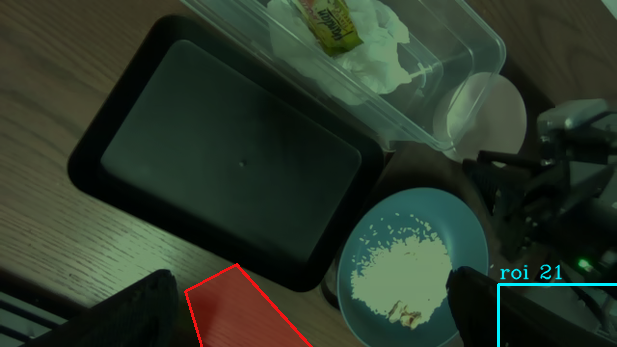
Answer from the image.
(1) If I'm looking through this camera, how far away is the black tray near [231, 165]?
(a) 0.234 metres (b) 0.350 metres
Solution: b
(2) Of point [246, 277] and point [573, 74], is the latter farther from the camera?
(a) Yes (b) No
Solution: a
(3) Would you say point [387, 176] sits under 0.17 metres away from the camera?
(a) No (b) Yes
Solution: a
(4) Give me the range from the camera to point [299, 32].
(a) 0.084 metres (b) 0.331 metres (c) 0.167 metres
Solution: b
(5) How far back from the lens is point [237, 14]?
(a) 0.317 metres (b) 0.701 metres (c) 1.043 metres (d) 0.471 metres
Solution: a
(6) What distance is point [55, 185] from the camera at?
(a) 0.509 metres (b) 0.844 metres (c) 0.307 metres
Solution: c
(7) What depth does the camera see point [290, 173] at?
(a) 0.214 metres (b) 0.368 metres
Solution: b
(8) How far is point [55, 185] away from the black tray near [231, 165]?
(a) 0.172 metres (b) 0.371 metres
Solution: a
